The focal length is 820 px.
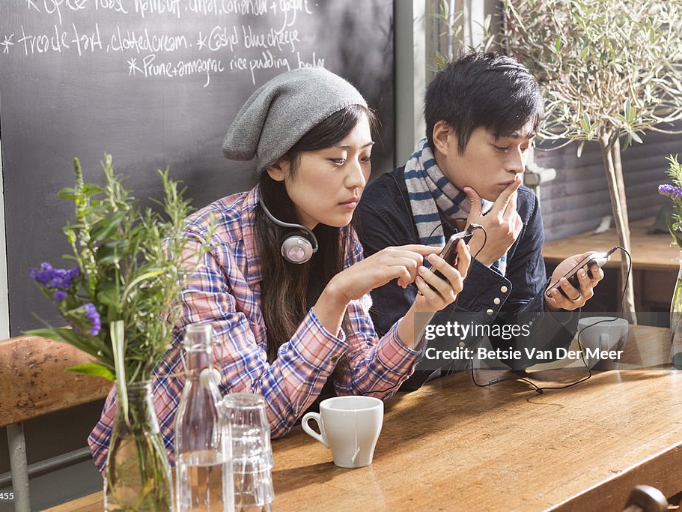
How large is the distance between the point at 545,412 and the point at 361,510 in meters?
0.53

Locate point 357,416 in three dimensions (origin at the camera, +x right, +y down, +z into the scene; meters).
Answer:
(0.02, 0.22, 1.14)

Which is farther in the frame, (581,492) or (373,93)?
(373,93)

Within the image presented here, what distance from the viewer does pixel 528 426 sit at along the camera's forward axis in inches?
53.0

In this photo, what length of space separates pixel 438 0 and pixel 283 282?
1.57m

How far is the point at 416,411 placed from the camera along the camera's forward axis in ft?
4.73

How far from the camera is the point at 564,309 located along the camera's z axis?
1.83 m

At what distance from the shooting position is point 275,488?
1100mm

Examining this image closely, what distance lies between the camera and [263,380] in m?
1.33

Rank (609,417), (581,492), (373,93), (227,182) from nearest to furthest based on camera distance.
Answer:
1. (581,492)
2. (609,417)
3. (227,182)
4. (373,93)

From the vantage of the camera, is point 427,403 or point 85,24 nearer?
point 427,403

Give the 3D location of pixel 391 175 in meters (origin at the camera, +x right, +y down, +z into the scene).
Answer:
(0.12, -0.19, 1.94)

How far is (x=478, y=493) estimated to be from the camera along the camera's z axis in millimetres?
1065

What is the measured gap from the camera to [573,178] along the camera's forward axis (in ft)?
11.8

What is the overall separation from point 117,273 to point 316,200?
28.9 inches

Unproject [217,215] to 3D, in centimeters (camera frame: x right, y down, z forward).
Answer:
(-23, -7, 150)

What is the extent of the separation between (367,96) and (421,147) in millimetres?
660

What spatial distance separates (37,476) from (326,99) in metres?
1.11

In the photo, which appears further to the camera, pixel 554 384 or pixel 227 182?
pixel 227 182

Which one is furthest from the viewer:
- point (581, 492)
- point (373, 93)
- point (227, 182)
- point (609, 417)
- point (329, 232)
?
point (373, 93)

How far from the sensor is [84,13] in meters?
1.81

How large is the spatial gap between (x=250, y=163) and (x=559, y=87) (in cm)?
101

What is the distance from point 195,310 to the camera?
1.35 metres
